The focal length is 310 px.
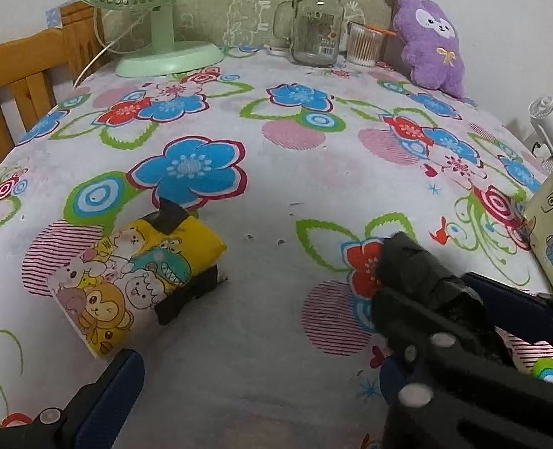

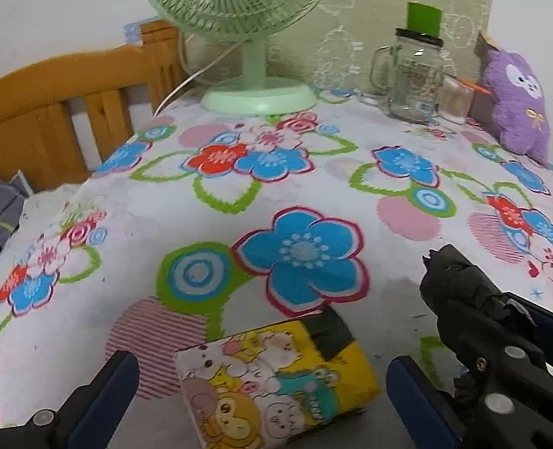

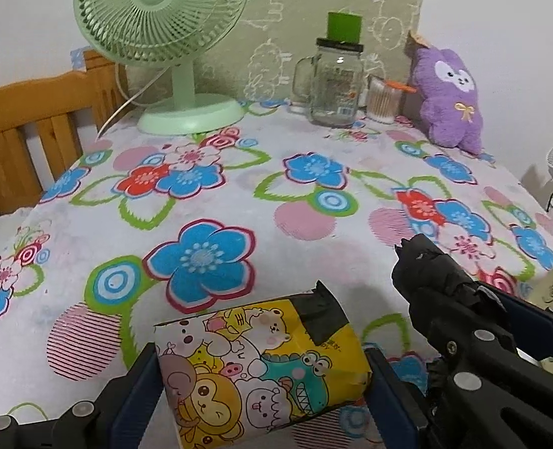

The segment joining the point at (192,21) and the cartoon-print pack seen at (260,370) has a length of 368 millimeters.
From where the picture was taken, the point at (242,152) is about 374 millimeters away.
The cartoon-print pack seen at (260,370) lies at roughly 96 millimeters from the camera.
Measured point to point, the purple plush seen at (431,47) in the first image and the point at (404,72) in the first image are 80 millimeters apart.
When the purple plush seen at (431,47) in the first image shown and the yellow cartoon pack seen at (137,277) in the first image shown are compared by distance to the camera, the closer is the yellow cartoon pack.
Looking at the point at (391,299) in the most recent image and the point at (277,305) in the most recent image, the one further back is the point at (391,299) in the most recent image.
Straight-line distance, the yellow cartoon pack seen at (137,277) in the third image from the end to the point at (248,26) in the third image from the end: 564 millimeters.
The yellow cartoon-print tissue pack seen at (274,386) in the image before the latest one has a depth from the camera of 102 millimeters.
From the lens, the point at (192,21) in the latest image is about 298 millimeters away.
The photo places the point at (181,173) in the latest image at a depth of 327 millimeters.
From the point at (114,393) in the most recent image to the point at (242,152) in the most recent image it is 333 millimeters.
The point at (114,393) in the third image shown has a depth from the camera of 72 millimeters.
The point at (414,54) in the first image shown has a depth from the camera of 450 millimeters.
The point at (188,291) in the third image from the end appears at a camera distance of 122 millimeters.
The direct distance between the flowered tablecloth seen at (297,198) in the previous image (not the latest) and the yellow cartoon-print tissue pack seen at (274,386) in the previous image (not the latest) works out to 162 millimeters.
